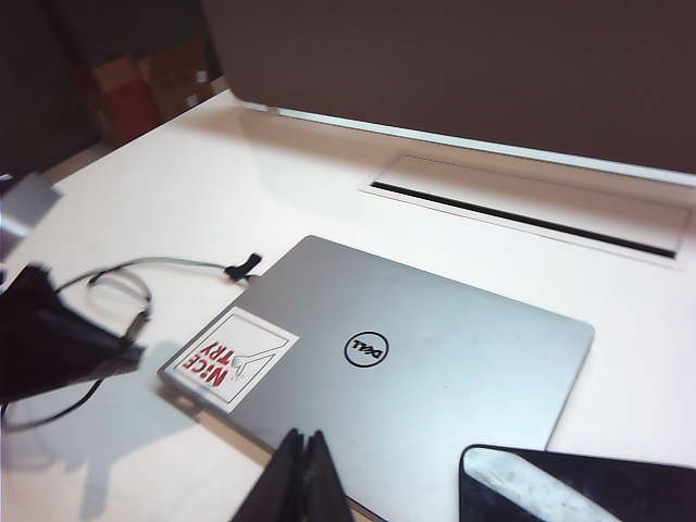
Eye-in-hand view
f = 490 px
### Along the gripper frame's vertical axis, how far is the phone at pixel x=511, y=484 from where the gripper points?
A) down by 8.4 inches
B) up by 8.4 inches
A)

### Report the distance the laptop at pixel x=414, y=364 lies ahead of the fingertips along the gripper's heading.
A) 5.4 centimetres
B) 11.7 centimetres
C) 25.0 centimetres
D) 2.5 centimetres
C)

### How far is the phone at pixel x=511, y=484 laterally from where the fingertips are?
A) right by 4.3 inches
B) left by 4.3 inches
A)

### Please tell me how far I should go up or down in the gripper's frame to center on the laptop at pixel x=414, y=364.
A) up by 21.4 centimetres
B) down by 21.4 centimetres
B)

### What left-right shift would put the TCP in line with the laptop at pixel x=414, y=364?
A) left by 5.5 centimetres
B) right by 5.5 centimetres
B)

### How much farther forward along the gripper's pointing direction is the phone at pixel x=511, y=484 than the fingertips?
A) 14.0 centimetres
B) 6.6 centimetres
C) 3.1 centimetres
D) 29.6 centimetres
A)

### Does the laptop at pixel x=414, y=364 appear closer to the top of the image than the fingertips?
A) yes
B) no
A)

